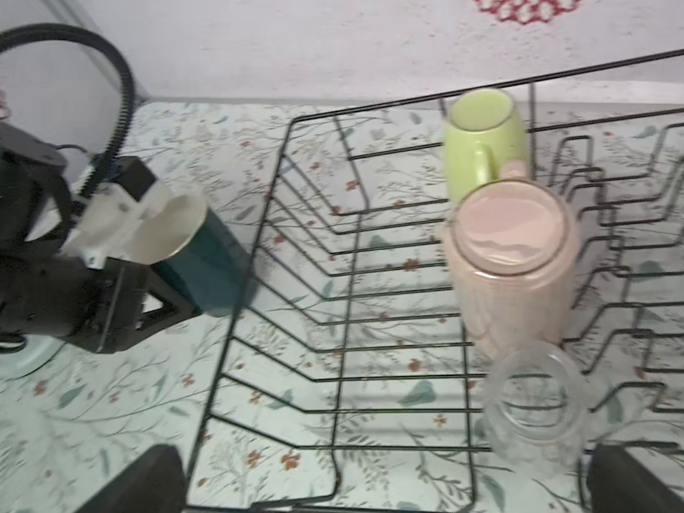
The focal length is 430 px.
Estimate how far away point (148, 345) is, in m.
0.476
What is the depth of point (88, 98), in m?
0.781
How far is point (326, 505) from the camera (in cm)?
34.0
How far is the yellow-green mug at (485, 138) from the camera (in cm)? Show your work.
True span ≈ 6.9 cm
Edges: (443, 154), (523, 125)
Span in the image = sqrt((523 - 443)^2 + (154 - 125)^2) = 85 px
Distance from the camera = focal length * true span / span in the image = 430 * 6.9 / 85 = 34.9 cm
